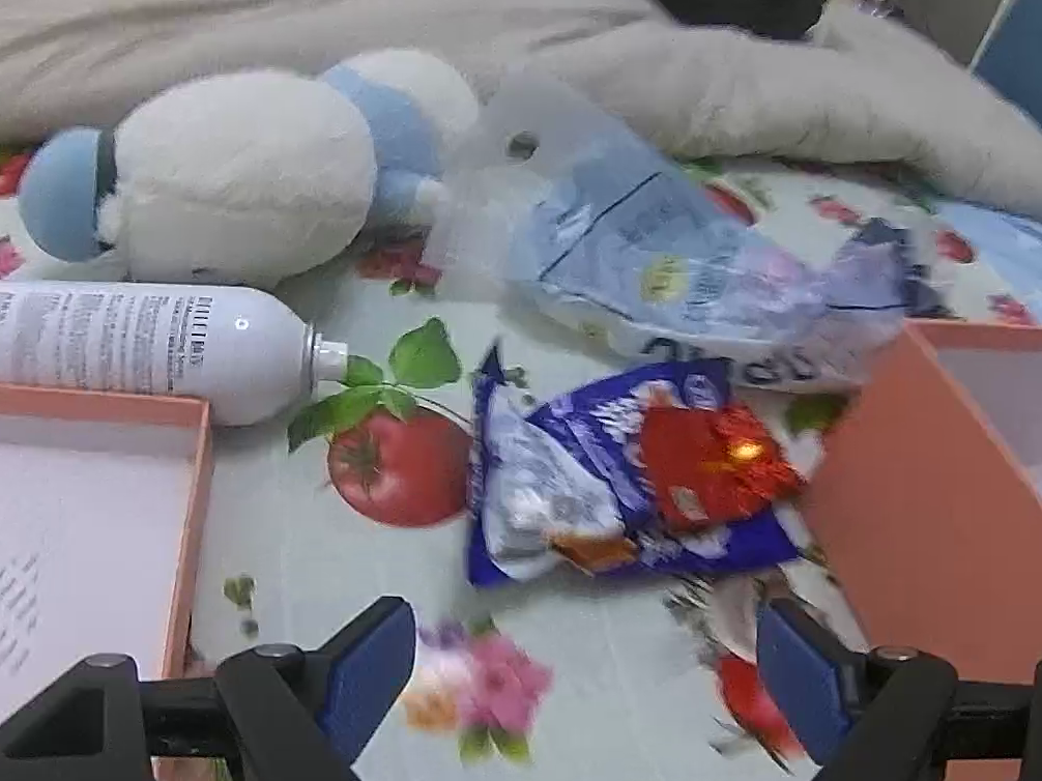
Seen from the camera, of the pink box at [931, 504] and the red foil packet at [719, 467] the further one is the red foil packet.
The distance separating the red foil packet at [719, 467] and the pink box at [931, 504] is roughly 10.3 cm.
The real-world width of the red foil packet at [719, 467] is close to 5.6 cm.
